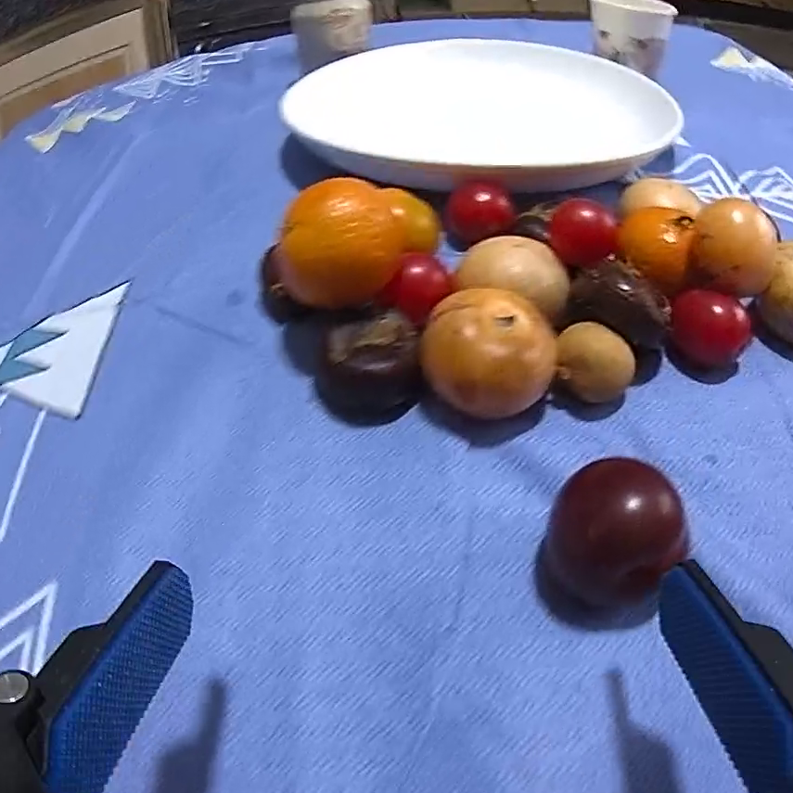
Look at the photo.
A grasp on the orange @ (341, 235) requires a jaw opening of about 44mm.
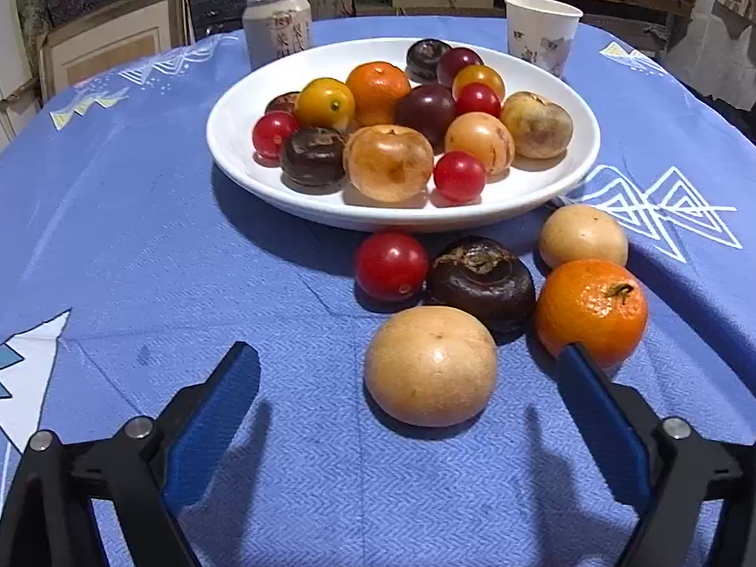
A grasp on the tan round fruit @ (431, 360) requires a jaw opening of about 43mm.
